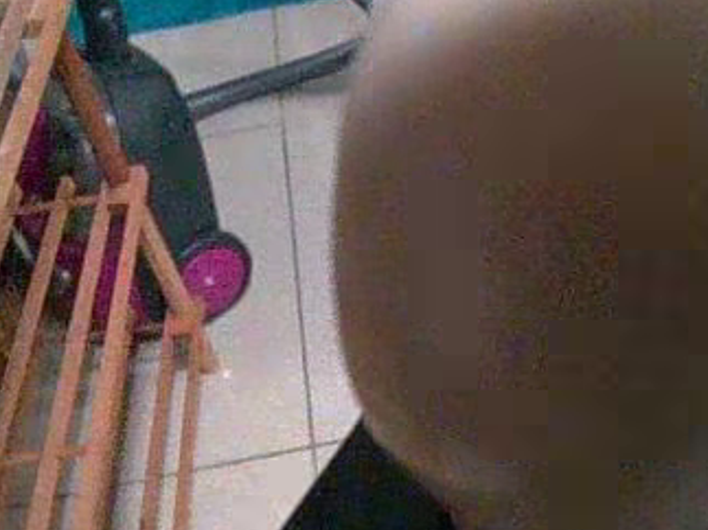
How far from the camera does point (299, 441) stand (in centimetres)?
86.2

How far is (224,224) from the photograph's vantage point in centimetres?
106.6

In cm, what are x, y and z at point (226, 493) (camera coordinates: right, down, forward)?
(-11.3, 20.9, 83.5)

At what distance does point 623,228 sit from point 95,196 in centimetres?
76.7

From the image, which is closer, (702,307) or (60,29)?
(702,307)

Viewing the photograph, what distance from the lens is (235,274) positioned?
94.9 centimetres

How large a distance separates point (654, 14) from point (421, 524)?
0.042 metres

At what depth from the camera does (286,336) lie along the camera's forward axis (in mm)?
948

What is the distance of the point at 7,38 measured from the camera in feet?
2.005

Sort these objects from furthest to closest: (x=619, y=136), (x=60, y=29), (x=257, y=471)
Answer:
1. (x=257, y=471)
2. (x=60, y=29)
3. (x=619, y=136)

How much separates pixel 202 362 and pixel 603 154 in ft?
2.957

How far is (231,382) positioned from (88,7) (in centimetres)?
37.3

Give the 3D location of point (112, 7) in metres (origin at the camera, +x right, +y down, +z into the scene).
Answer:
(-0.216, -0.234, 0.861)

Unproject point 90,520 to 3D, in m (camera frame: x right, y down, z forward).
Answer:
(-0.169, 0.167, 0.608)

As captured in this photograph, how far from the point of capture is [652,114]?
4.5 cm

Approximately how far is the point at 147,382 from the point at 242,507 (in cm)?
17.1

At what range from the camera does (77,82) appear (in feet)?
2.308

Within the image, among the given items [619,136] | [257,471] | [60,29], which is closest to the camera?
[619,136]

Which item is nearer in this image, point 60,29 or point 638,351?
point 638,351

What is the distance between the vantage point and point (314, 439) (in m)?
0.860

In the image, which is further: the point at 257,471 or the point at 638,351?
the point at 257,471

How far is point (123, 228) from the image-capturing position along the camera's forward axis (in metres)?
0.762
